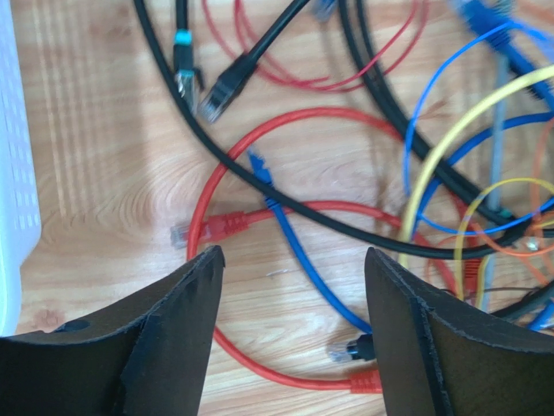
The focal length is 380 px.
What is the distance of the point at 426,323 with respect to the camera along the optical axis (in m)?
0.077

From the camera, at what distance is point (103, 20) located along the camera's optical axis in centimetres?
21.3

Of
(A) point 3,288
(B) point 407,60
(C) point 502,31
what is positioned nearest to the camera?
(A) point 3,288

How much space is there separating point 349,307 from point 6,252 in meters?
0.181

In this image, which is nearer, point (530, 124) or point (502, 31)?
point (502, 31)

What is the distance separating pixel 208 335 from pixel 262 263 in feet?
0.348

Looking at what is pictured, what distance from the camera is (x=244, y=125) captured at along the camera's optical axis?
0.224 meters

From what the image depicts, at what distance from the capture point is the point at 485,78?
241mm

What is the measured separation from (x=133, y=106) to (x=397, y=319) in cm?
18.6

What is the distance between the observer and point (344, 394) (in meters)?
0.236

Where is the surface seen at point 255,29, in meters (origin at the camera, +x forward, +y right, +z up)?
(0.222, -0.012, 0.106)

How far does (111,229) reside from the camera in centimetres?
21.7

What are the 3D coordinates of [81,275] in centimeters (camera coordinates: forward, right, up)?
(21.6, -11.0, -3.8)

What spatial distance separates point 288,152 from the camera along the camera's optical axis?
22.7cm

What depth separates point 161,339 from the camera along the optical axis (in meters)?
0.080

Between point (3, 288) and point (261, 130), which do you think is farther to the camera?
point (261, 130)

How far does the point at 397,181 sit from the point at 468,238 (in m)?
0.060
